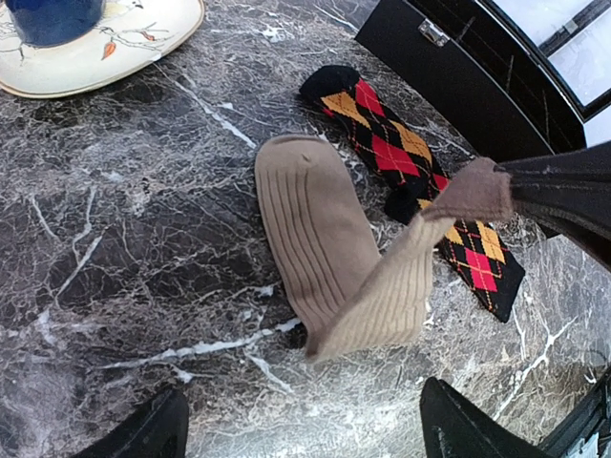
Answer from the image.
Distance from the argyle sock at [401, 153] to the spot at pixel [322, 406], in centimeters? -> 20.9
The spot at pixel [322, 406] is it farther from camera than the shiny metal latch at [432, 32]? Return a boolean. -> False
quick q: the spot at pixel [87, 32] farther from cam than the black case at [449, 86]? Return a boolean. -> False
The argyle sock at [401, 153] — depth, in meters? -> 0.268
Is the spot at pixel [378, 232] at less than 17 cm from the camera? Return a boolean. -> False
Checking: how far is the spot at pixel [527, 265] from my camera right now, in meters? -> 0.305
